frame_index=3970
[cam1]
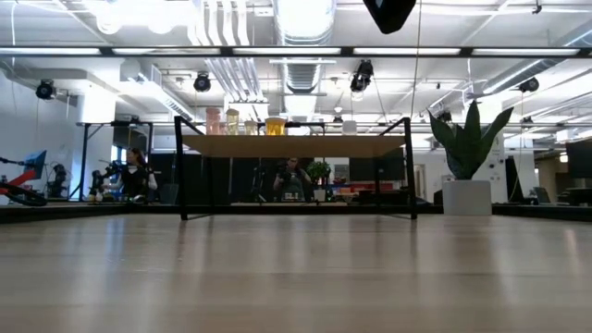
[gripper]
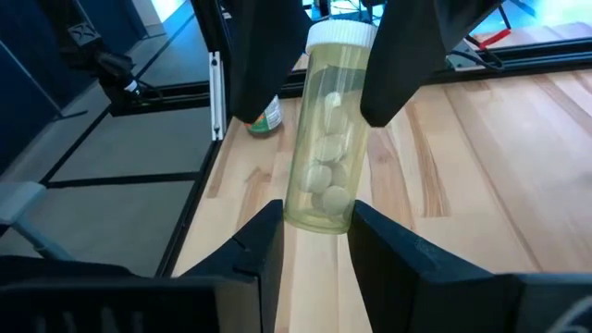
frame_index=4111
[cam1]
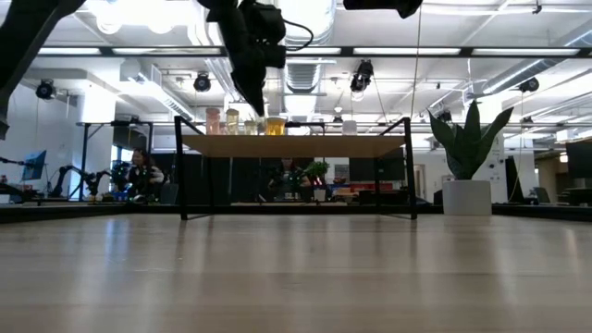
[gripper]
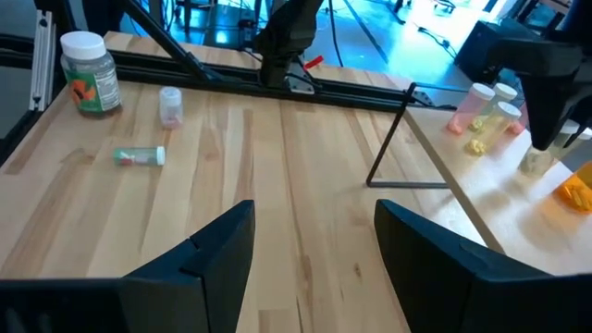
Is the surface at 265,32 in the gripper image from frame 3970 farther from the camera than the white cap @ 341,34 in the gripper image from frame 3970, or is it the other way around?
The surface at 265,32 in the gripper image from frame 3970
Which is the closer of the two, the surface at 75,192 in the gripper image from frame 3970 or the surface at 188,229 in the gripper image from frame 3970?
The surface at 188,229 in the gripper image from frame 3970
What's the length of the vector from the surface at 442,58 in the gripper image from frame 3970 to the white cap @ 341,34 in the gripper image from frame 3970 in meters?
0.03 m
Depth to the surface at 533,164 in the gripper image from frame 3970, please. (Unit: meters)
0.37 m
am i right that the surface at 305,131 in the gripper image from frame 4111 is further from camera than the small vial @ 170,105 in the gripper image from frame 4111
Yes
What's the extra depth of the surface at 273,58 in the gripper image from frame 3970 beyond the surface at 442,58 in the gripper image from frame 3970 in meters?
0.03 m
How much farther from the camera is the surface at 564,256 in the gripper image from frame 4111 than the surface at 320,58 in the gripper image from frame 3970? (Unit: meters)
0.18 m
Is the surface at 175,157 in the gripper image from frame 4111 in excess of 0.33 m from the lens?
Yes
